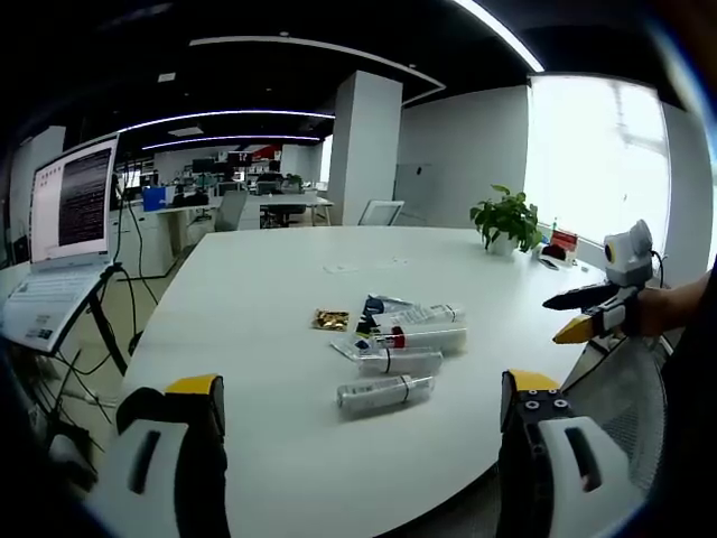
(1) does pixel (447, 146) sit closer to the lens than pixel (362, 376) does
1. No 2. Yes
Solution: 1
(2) I wonder if pixel (195, 167) is further away from the camera than pixel (415, 363).
1. No 2. Yes
Solution: 2
(3) Does pixel (217, 269) appear closer to the camera than pixel (534, 136) in this picture?
1. No 2. Yes
Solution: 2
(4) Does pixel (371, 122) fall at a range of less than 1 metre from the camera?
1. Yes 2. No
Solution: 2
(5) How long would a straight line from pixel (362, 376) to pixel (447, 146) be?
1. 3.6 metres 2. 7.3 metres
Solution: 1
(6) Distance between pixel (371, 122) and pixel (415, 363) please
1. 3.2 metres 2. 5.8 metres 3. 10.6 metres
Solution: 1
